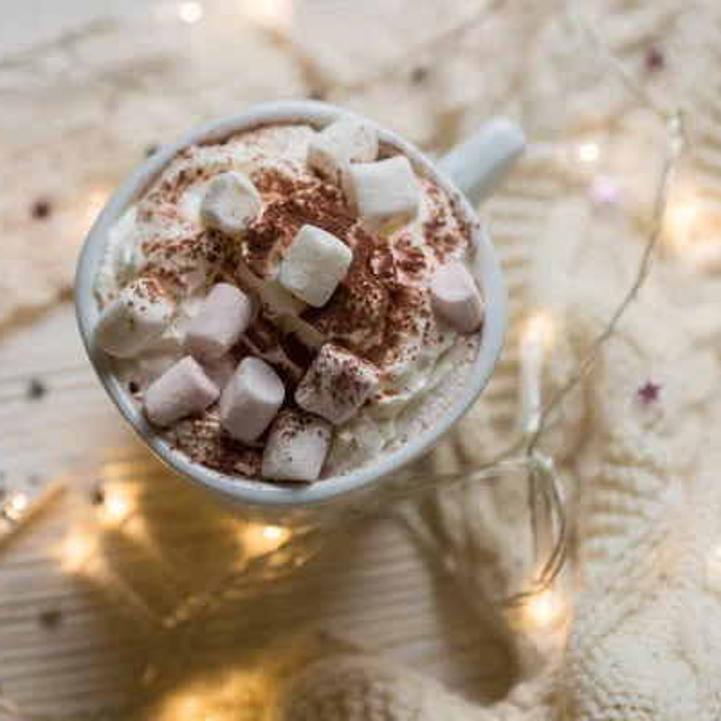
- range to the white mug: 29.8 cm
- the mug handle seen at (483, 157) / the marshmallow seen at (251, 399) distance: 8.6 cm
- the marshmallow seen at (251, 399) distance from lens: 29.2 cm
